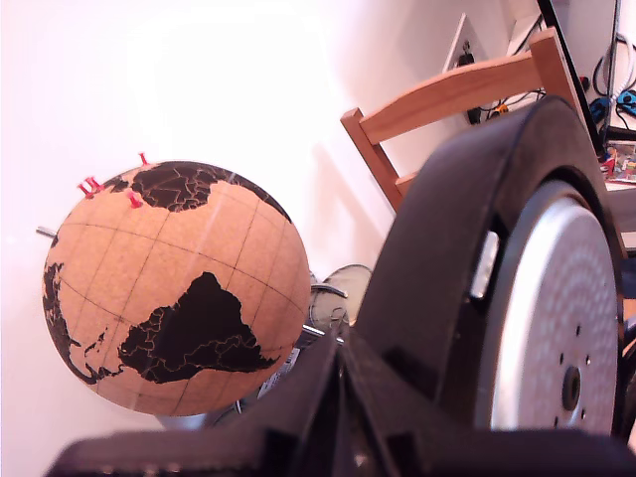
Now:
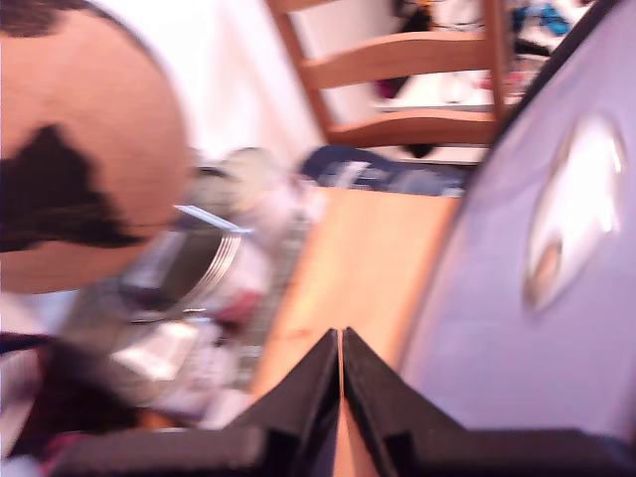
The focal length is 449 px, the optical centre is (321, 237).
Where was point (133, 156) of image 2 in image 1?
[263, 290]
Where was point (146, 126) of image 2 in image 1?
[272, 264]
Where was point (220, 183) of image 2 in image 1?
[328, 300]
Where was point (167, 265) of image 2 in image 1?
hidden
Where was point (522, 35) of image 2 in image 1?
[605, 120]
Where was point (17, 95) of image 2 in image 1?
[179, 255]
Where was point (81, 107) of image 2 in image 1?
[225, 257]
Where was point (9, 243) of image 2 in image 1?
[170, 375]
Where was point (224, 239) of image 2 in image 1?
hidden
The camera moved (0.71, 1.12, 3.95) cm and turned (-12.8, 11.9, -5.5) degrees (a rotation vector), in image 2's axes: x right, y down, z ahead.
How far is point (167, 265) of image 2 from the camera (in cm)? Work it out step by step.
Match in image 1: hidden, so can't triangulate
Estimated depth ~ 49.4 cm
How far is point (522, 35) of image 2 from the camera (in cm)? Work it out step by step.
Match in image 1: (605, 120)
Lens distortion: small
With the camera's turn undone = (605, 120) rotated by (12.8, -11.9, 5.5) degrees = (518, 47)
Parallax in y = 47 - 35 = 12 px
Pixels from centre = 47 - 237 = -190 px
Depth = (focal length * move down - pixels from centre * move ahead) / parallax = (449 * 1.12 - (-190) * 3.95) / 12 = (502.88 - (-750.5)) / 12 = 1253.38 / 12 = 104.4 cm
